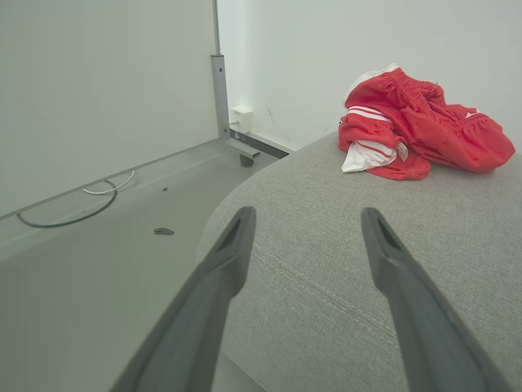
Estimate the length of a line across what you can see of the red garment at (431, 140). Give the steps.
Physical size ≈ 22.2 cm
Edge pixels: (345, 102), (494, 169)
Size in pixels = sqrt((494 - 345)^2 + (169 - 102)^2) = 163 px
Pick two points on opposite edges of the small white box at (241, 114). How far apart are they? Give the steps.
Physical size ≈ 10.8 cm
Edge pixels: (241, 105), (241, 132)
Size in pixels = 132 - 105 = 27 px
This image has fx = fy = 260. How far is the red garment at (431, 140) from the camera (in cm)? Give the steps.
Distance = focal length * physical size / size in pixels = 260 * 22.2 / 163 = 35.4 cm
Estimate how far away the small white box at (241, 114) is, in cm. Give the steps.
Distance = focal length * physical size / size in pixels = 260 * 10.8 / 27 = 104.0 cm
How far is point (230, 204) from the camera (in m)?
0.341
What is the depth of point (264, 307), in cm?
27.3
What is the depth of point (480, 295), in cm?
22.6
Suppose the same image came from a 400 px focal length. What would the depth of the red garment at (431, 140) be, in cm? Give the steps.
Distance = focal length * physical size / size in pixels = 400 * 22.2 / 163 = 54.5 cm
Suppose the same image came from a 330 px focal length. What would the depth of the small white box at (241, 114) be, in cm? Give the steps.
Distance = focal length * physical size / size in pixels = 330 * 10.8 / 27 = 132.0 cm
